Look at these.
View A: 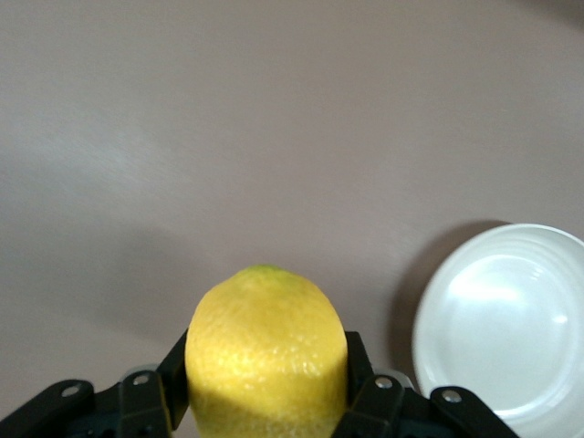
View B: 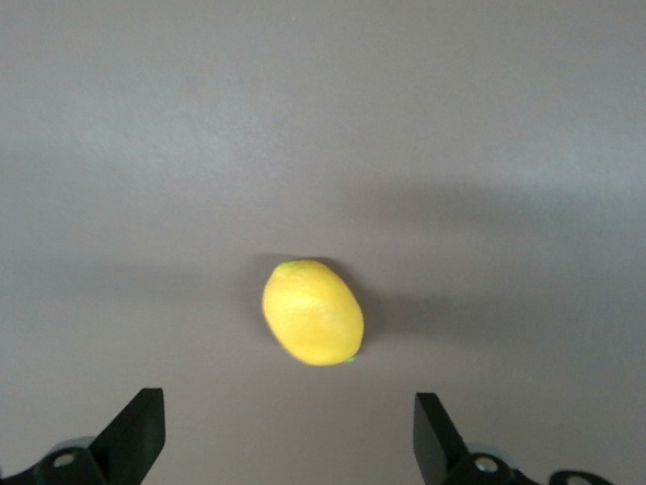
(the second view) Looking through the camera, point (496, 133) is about 12.6 inches away.
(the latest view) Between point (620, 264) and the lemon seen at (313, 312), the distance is 9.6 inches.
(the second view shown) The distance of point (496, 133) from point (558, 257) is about 4.3 inches.
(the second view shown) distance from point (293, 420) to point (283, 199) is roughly 7.5 inches
